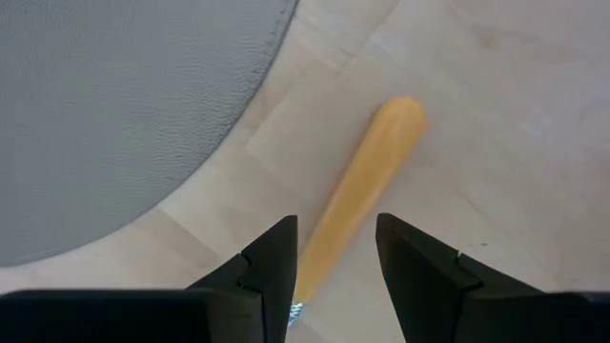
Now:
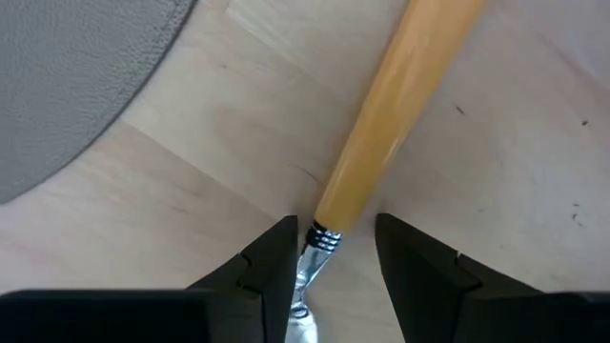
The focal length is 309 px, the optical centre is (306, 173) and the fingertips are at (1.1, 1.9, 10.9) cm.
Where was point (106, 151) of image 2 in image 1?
[141, 228]
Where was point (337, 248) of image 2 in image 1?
[301, 313]
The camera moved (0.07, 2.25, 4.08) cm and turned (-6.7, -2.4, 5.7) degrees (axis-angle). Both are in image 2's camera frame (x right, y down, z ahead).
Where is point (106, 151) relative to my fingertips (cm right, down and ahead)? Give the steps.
Same point in image 1: (141, 228)
Lens distortion: small
Corrected for the turn = (141, 228) rotated by (6.7, 2.4, -5.7) degrees = (164, 205)
Shift in x = 164 - 106 = 58 px
Pixels from centre = 164 - 306 = -142 px
Depth = (focal length * move right - pixels from centre * move ahead) / shift = (309 * 0.07 - (-142) * 4.08) / 58 = (21.63 - (-579.36)) / 58 = 600.99 / 58 = 10.4 cm
Right of the camera = (x - centre x) * depth / focal length = (106 - 306) * 10.4 / 309 = -6.7 cm
Down from the camera = (y - centre y) * depth / focal length = (151 - 173) * 10.4 / 309 = -0.7 cm
Offset = (right, down, depth) - fingertips = (-6.7, -0.7, 10.4) - (1.1, 1.9, 10.9) = (-7.8, -2.6, -0.5) cm
If I closed now, would that point be between the fingertips? no
